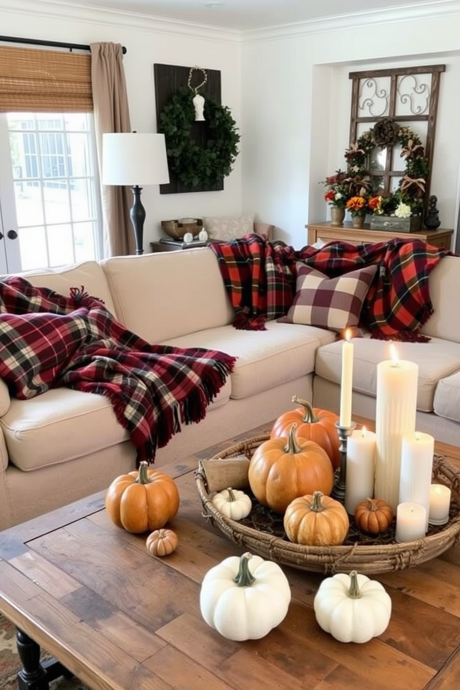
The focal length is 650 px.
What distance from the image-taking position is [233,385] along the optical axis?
9.07 feet

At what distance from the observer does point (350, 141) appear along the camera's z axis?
18.0 feet

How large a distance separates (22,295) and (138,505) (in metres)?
1.40

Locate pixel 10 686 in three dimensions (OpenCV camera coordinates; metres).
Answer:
(-0.57, 0.89, 1.70)

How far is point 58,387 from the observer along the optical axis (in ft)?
8.13

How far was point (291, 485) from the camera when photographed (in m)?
1.42

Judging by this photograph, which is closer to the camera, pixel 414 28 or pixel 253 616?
pixel 253 616

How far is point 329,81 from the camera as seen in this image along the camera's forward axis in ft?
18.0

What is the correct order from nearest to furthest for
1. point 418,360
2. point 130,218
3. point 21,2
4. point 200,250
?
1. point 418,360
2. point 200,250
3. point 21,2
4. point 130,218

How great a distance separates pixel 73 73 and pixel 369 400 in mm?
3172

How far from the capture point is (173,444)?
254 cm

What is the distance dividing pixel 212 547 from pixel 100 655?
14.8 inches

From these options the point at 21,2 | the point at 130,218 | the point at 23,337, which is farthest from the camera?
the point at 130,218

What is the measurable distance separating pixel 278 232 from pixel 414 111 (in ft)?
4.95

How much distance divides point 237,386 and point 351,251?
1.12 metres

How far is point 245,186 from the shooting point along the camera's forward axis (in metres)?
6.04

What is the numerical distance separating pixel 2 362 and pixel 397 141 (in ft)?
12.8

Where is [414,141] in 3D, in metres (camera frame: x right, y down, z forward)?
(1.41, -1.55, 4.99)

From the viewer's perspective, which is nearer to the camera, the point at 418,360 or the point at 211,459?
the point at 211,459

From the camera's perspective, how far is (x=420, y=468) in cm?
134

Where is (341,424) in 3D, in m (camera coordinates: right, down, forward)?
(0.25, 0.18, 1.45)

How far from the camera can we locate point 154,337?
10.1 ft

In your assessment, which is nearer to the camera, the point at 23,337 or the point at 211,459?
the point at 211,459
